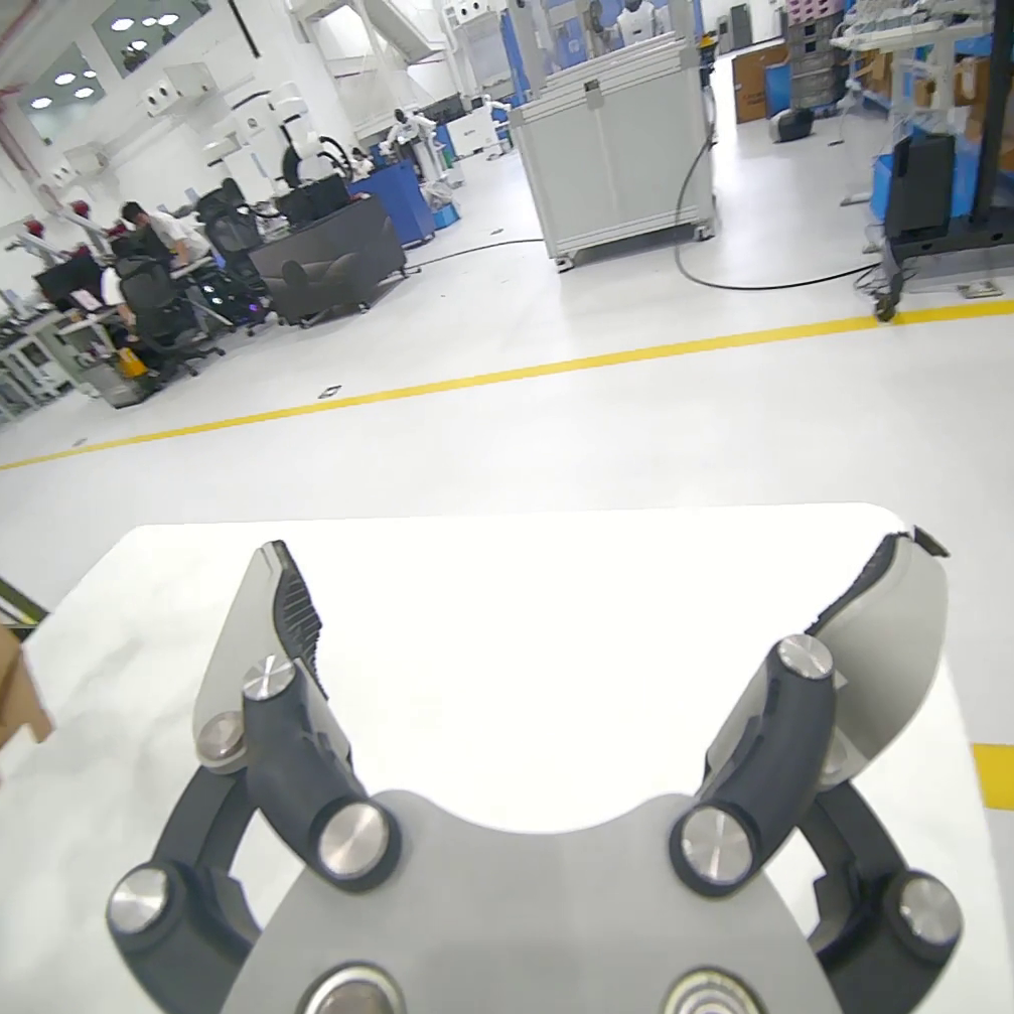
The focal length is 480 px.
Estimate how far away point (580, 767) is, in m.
0.307
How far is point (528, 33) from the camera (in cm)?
244.6
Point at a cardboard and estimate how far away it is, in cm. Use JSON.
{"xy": [747, 64], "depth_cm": 434.6}
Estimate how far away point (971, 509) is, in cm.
102.3
